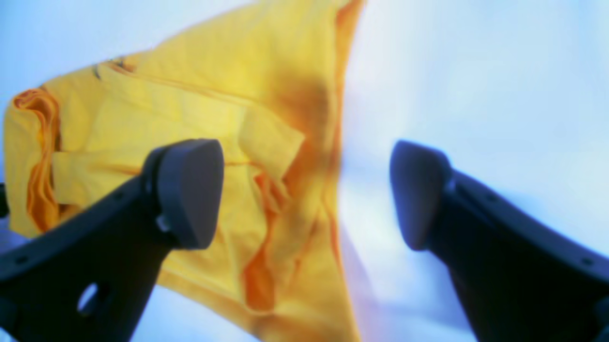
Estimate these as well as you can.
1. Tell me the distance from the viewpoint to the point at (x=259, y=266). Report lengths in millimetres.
158 millimetres.
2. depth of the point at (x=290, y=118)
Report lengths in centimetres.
15.5 centimetres.
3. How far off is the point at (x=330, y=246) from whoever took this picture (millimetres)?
146 millimetres.
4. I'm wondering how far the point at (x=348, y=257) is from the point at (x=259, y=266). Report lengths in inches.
2.1 inches.
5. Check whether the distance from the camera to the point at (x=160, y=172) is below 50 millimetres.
No.
